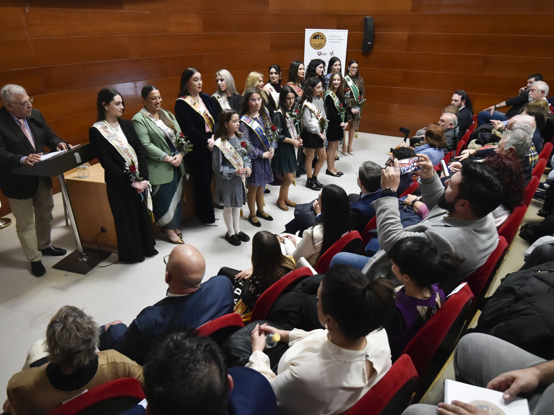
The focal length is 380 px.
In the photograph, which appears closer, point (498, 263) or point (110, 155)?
point (498, 263)

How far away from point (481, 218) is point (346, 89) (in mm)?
4326

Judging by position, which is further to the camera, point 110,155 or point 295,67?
point 295,67

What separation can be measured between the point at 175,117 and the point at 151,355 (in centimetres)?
328

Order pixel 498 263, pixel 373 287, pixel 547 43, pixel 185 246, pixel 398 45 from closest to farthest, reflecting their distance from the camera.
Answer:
pixel 373 287, pixel 185 246, pixel 498 263, pixel 547 43, pixel 398 45

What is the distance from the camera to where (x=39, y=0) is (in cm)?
416

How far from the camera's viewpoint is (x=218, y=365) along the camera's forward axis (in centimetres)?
102

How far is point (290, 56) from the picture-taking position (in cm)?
739

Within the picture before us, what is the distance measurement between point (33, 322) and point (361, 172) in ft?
8.63

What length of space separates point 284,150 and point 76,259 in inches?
96.2

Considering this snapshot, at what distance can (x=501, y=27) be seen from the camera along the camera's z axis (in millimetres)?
6222

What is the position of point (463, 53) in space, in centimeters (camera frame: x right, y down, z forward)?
(331, -274, 663)

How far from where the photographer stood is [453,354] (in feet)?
6.54

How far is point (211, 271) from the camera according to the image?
10.9 feet

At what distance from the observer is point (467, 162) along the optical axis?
80.8 inches

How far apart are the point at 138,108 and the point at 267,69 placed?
2800 mm

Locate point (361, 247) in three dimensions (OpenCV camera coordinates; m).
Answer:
(0.55, 0.27, 2.45)

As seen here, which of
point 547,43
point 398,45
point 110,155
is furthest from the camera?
point 398,45

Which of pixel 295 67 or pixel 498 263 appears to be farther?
pixel 295 67

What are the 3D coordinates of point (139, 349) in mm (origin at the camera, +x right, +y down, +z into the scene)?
(-630, 653, 1733)

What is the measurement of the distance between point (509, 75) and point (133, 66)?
6059mm

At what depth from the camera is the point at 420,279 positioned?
5.01 ft

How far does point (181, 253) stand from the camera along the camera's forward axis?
5.78 ft
